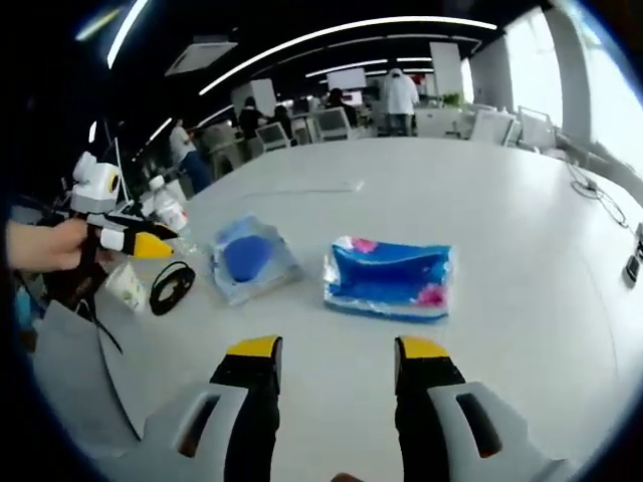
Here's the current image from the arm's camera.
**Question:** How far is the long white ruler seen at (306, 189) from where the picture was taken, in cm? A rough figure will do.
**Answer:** Maybe 50cm.

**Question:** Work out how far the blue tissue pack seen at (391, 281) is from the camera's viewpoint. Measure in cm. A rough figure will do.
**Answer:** 22cm or so.

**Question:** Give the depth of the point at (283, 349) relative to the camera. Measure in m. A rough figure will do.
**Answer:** The point at (283, 349) sits about 0.19m away.

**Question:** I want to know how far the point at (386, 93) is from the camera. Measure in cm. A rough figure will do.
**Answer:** The depth is 213cm.

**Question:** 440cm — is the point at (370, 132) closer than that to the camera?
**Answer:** Yes.

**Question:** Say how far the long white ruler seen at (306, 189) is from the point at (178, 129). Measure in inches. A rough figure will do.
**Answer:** That's roughly 123in.

